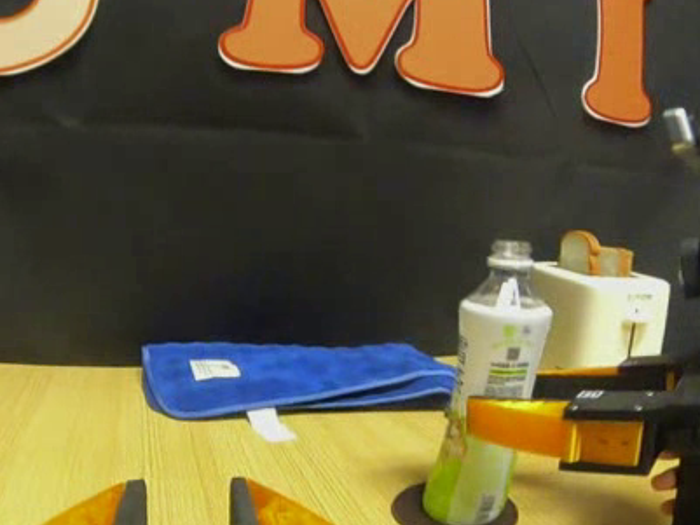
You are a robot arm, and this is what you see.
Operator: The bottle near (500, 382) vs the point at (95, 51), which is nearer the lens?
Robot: The bottle near (500, 382) is the nearer one.
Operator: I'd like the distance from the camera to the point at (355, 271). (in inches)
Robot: Maybe 27.1 in.
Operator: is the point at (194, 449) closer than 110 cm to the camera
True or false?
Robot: true
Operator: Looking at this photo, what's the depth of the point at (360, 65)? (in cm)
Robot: About 62.3 cm from the camera.
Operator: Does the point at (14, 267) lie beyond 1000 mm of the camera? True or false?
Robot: false
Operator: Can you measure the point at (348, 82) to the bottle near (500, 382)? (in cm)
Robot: About 44.1 cm.
